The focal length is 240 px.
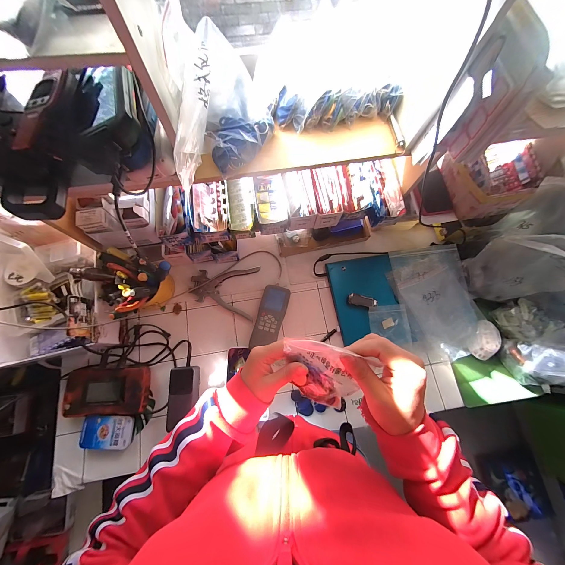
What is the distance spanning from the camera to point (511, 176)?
0.512 metres

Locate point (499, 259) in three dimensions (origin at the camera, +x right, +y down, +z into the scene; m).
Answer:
(0.470, -0.051, 0.520)

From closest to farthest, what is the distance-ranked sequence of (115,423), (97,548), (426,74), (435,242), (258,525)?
(258,525), (97,548), (426,74), (115,423), (435,242)

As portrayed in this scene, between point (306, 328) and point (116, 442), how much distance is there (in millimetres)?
475

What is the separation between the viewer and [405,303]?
0.593 metres

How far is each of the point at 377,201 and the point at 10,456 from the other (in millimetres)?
1103

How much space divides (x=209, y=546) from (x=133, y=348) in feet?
1.661

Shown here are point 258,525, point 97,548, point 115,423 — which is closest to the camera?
point 258,525

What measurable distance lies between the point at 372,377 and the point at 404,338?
1.352 feet

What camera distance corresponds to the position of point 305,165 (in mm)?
401

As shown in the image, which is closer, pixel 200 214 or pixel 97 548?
pixel 97 548

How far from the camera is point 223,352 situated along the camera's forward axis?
1.951 ft

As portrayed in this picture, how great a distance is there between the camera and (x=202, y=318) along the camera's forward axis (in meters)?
0.610

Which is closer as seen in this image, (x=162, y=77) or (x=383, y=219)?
(x=162, y=77)

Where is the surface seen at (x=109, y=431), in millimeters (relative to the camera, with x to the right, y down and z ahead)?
(-366, 315, 508)

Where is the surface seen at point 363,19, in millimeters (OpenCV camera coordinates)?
(113, -366, 335)

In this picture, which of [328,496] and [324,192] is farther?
[324,192]

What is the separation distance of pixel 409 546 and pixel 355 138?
1.582ft

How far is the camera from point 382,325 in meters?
0.585

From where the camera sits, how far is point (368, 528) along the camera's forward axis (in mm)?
180

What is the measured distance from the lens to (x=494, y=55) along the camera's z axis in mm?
263

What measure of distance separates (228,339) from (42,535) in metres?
0.595

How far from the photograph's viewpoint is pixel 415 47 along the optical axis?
331 millimetres
